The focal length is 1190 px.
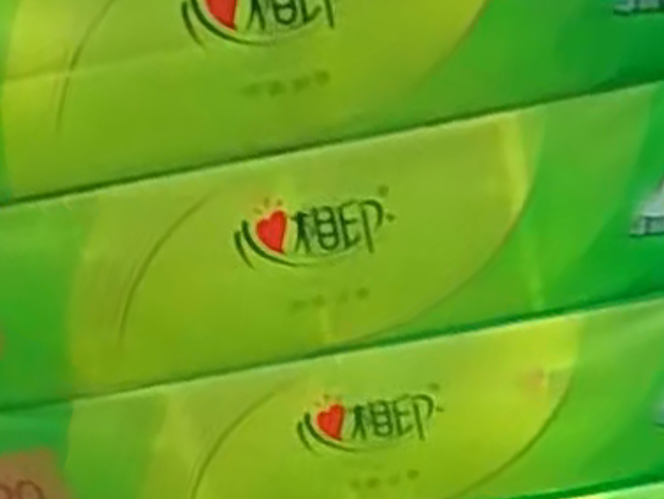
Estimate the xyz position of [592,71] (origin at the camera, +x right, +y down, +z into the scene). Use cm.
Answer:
(10.7, -7.3, 48.4)

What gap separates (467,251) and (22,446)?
231mm

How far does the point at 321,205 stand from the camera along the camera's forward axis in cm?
51.0

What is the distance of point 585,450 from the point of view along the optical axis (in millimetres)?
575

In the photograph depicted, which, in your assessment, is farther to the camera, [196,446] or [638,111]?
[196,446]

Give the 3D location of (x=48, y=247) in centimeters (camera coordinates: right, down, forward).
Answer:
(-12.4, -0.1, 52.5)

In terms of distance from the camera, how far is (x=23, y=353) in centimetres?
54.8

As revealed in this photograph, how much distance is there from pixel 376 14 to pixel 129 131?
4.38 inches

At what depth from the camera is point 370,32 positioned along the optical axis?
1.560 feet

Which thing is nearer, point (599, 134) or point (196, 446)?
point (599, 134)

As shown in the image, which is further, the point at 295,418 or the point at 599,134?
the point at 295,418

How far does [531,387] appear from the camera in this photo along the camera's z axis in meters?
0.558

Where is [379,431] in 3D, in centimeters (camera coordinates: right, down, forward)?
(2.3, 8.7, 56.8)

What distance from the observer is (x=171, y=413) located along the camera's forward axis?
22.00 inches

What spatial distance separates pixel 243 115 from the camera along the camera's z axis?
19.18 inches

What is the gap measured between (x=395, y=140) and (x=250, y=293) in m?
0.097

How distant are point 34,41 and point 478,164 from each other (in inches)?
7.44

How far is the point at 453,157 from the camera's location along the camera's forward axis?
50.4 cm

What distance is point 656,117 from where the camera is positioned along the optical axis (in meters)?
0.495

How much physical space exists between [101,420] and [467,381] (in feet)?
0.570

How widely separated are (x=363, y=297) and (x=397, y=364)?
0.039m
